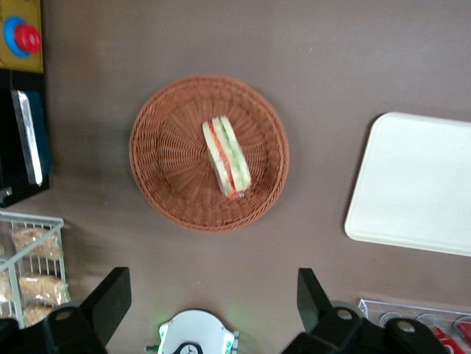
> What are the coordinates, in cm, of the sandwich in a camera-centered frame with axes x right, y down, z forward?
(-1.9, -4.1, 48.2)
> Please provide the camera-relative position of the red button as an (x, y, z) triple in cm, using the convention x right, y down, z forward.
(-33.4, -22.8, 45.1)
